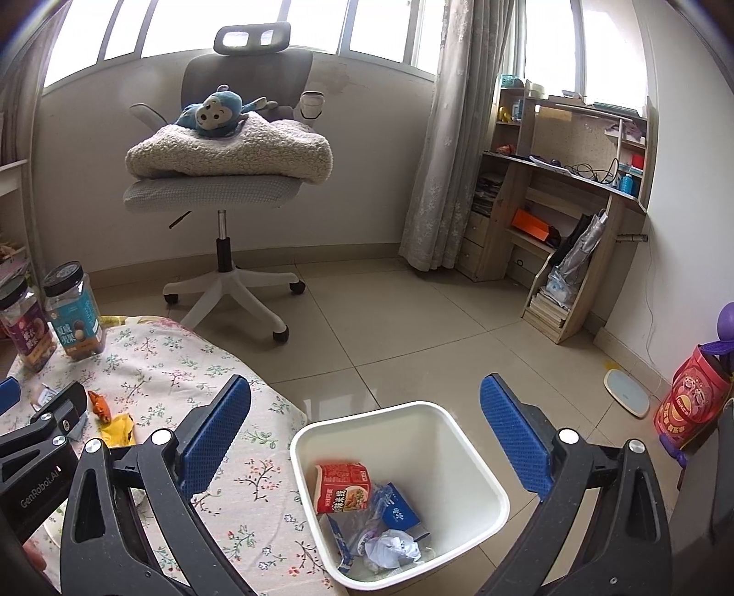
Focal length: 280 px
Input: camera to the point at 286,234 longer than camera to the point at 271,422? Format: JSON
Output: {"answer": true}
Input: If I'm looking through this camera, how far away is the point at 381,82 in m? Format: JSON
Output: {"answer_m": 1.098}
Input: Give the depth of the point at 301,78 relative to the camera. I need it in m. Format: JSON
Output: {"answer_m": 0.771}
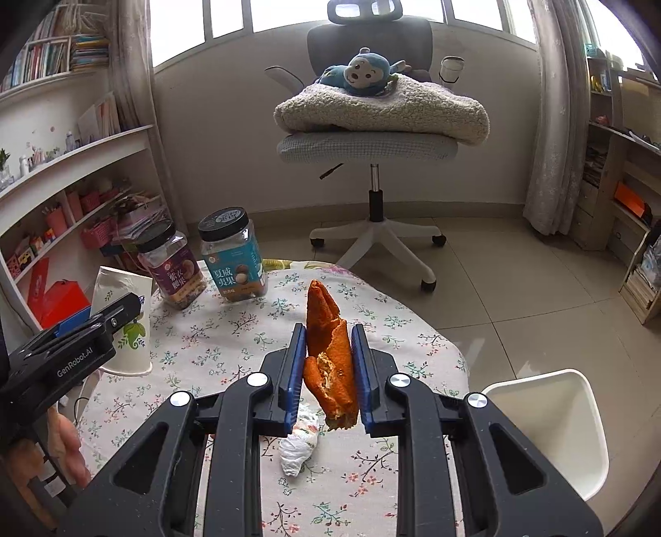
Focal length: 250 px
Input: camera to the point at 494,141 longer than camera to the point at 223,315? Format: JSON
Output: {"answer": true}
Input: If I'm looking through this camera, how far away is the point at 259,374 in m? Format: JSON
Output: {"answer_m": 0.081}
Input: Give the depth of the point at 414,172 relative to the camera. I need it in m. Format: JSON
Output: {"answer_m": 1.164}
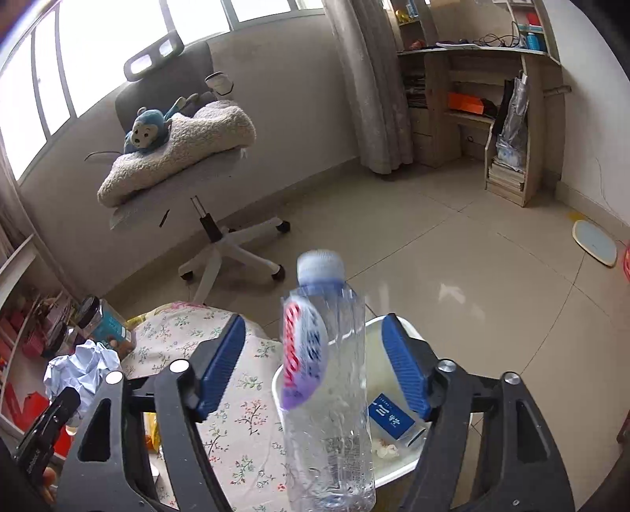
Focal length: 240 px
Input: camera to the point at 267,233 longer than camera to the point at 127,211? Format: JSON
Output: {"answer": true}
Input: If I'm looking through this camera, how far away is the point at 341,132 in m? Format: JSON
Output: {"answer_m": 1.314}
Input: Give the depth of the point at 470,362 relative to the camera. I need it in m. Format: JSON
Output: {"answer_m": 0.472}
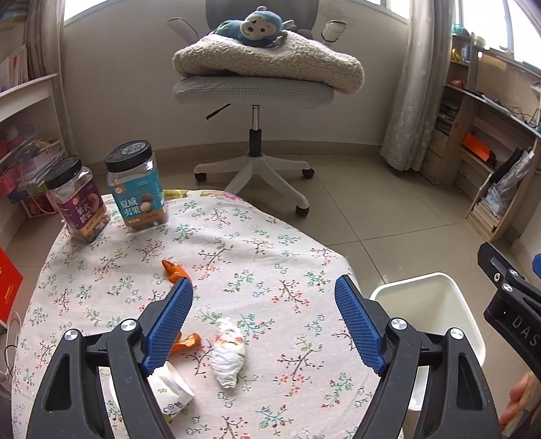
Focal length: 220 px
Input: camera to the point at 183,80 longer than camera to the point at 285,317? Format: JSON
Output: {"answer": true}
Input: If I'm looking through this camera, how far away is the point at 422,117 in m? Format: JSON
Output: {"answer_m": 0.994}
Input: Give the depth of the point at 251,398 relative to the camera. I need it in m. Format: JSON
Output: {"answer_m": 0.197}
